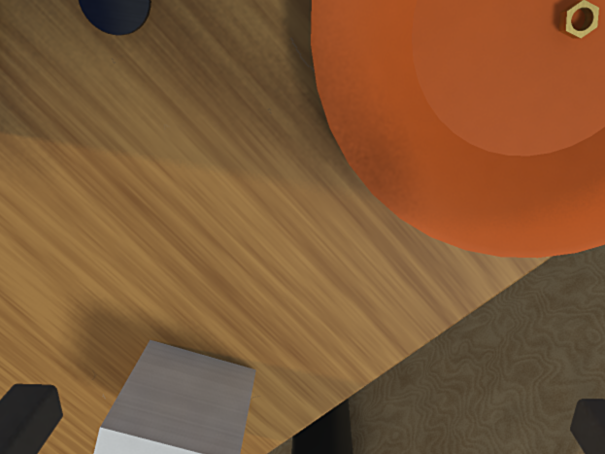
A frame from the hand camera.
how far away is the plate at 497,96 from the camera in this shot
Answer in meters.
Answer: 0.159 meters.
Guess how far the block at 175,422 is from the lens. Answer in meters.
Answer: 0.167 meters.
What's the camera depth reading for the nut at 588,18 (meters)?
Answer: 0.148 meters.
